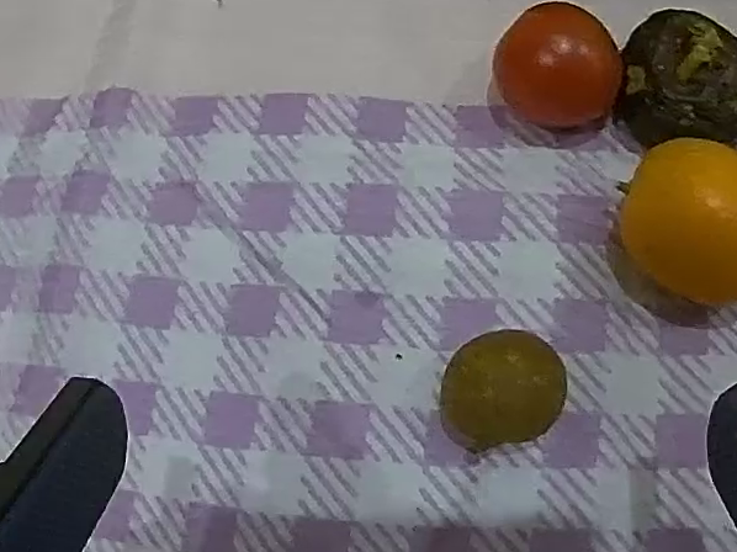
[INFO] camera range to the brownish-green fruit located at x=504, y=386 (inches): 6
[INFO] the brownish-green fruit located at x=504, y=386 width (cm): 3
